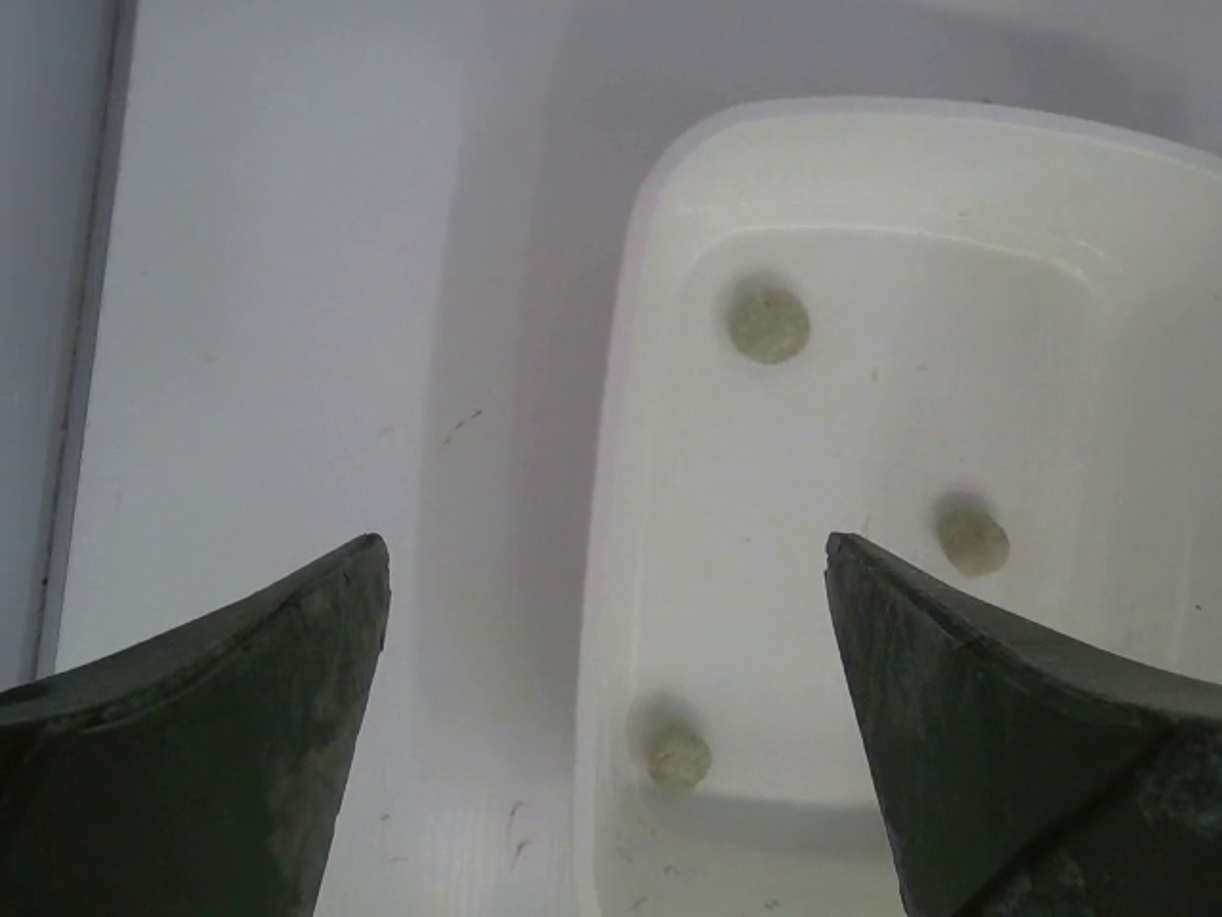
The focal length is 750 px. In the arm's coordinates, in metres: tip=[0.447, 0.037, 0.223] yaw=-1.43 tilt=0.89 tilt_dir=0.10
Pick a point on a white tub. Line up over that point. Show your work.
White tub: pixel (1003, 272)
Where the gripper would land: (592, 512)
Error right in the image ~ 0.202 m
Error up in the image ~ 0.110 m
Image right, in the arm's axes = (cos(yaw), sin(yaw)) = (cos(-1.43), sin(-1.43)) = (0.140, -0.990)
Image up, in the arm's axes = (-sin(yaw), cos(yaw)) = (0.990, 0.140)
Move = error right * image right + error up * image up = 0.202 * (0.140, -0.990) + 0.110 * (0.990, 0.140) = (0.137, -0.185) m
New position = tip + move = (0.447, 0.037) + (0.137, -0.185) = (0.584, -0.148) m
Length of the move = sqrt(0.137**2 + (-0.185)**2) = 0.230 m
Already lined up (within 0.02 m)? 0.230 >= 0.02, so no
